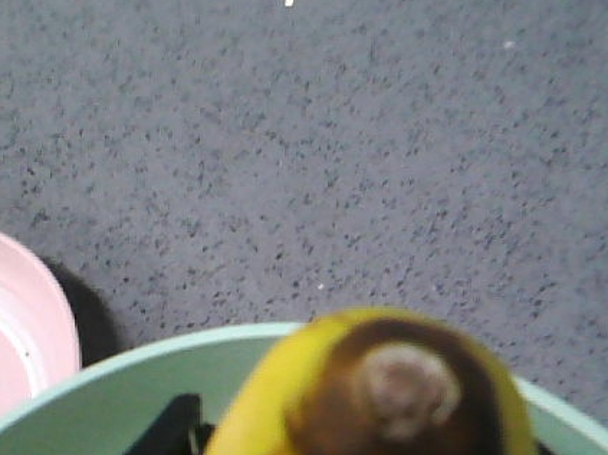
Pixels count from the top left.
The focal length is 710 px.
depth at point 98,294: 299 mm
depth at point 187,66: 384 mm
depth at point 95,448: 173 mm
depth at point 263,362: 79 mm
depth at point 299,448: 66 mm
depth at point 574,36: 349 mm
